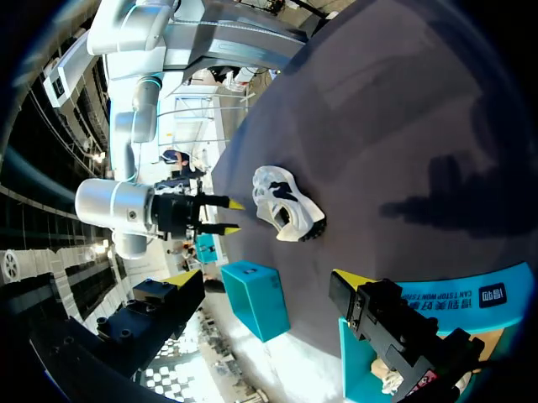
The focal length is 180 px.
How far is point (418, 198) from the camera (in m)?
0.224
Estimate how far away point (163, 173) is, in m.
4.807
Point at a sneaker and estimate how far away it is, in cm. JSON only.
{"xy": [286, 202], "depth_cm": 42.9}
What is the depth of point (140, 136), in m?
0.468
